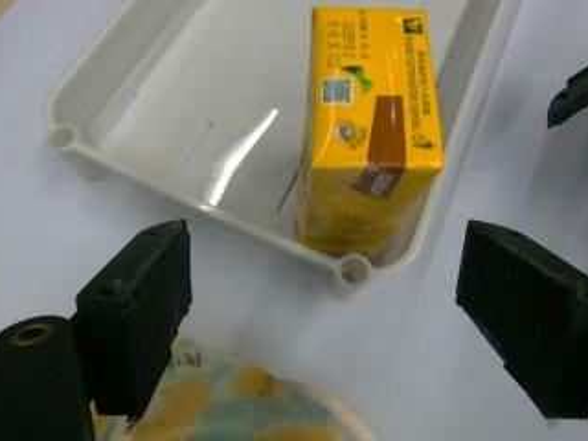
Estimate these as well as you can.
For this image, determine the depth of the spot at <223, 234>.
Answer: 0.22m
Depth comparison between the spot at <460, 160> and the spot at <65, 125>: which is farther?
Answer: The spot at <460, 160>
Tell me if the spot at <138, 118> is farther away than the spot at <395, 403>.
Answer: Yes
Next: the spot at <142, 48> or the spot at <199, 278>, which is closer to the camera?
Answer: The spot at <199, 278>
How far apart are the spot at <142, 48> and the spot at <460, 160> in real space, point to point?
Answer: 0.22m
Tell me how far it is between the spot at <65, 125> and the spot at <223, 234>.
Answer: 0.10m
